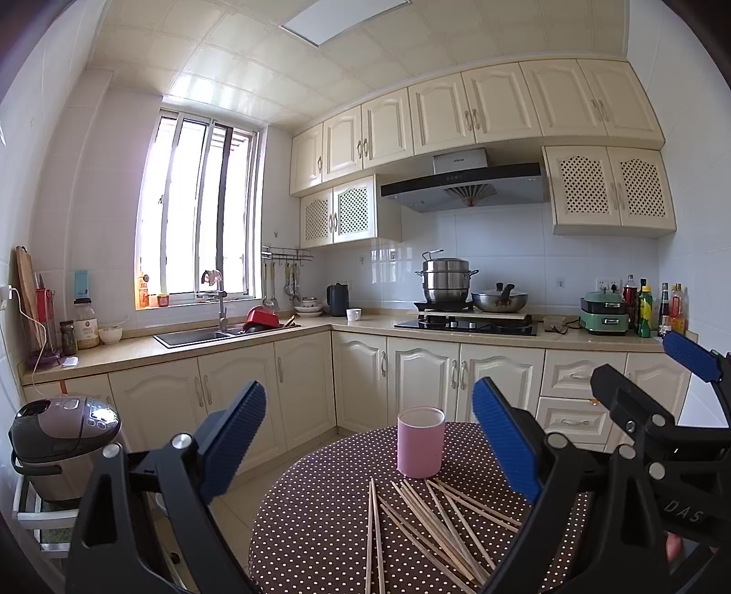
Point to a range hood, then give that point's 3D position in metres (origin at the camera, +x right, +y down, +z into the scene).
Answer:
(461, 184), at (0.478, -0.624, 1.300)

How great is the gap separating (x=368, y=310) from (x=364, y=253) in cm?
47.7

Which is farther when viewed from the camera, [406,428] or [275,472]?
[275,472]

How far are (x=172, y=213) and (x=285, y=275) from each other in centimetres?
102.3

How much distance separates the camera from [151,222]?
133.8cm

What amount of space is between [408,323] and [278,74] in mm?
1799

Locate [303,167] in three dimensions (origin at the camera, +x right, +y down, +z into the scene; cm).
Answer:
(-52.9, -113.6, 205.9)

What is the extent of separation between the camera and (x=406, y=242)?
207.6 centimetres

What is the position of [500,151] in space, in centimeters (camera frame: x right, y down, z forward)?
(74.0, -87.1, 128.1)

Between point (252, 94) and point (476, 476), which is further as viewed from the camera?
point (252, 94)

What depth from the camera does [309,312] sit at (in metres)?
2.136

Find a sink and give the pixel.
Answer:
(191, 336)

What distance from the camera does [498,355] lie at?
116.6cm

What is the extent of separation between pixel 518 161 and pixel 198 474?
185.8 centimetres

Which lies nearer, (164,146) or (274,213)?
(164,146)

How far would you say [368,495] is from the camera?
381mm

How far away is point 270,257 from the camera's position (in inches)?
80.52

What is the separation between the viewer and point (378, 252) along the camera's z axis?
2.233 metres

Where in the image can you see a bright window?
(196, 220)

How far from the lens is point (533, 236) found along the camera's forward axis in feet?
4.950
